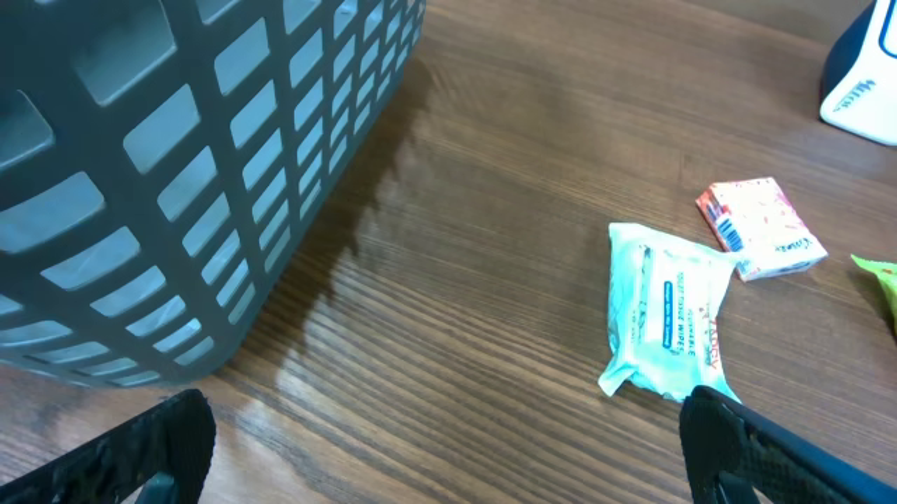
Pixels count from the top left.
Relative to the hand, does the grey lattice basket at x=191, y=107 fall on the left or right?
Left, judging by the image.
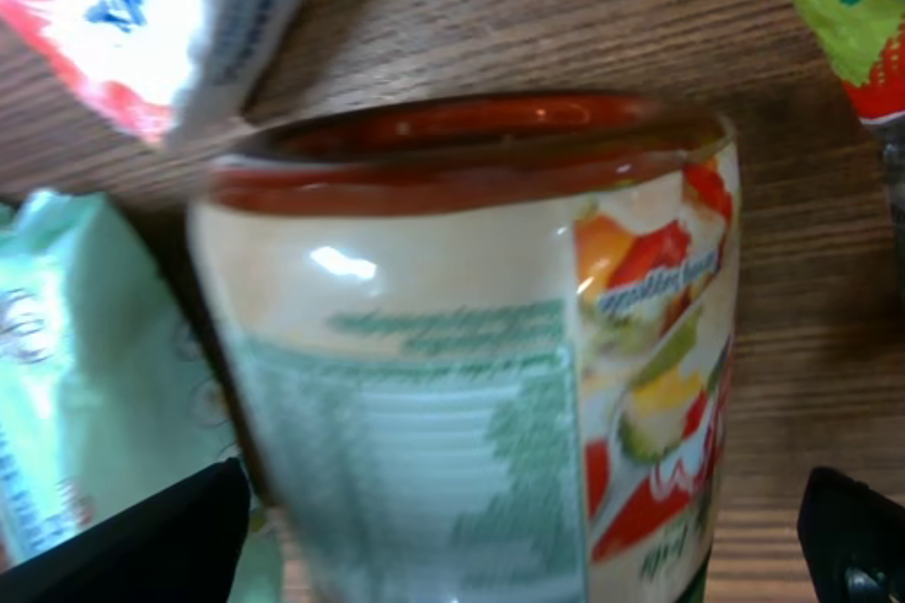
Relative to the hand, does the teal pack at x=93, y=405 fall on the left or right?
Left, judging by the image.
